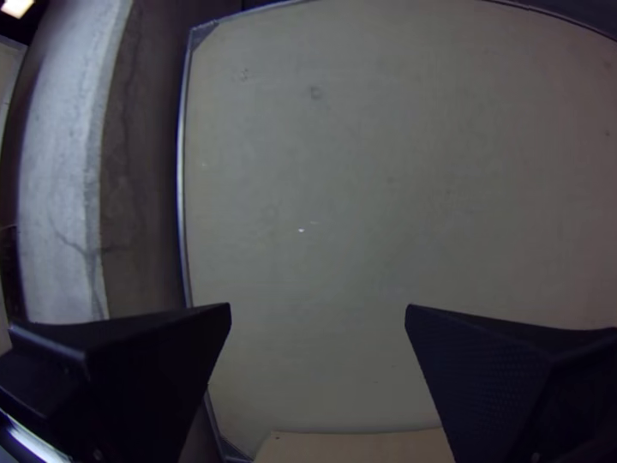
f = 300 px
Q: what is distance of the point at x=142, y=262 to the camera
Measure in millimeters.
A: About 569 millimeters
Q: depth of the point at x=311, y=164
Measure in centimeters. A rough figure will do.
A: About 60 centimeters
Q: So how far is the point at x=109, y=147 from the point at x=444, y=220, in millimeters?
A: About 701 millimeters
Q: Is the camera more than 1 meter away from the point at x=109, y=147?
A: No
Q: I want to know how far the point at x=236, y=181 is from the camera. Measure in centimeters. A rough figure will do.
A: About 63 centimeters
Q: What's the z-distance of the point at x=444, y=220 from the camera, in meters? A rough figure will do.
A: About 0.55 meters
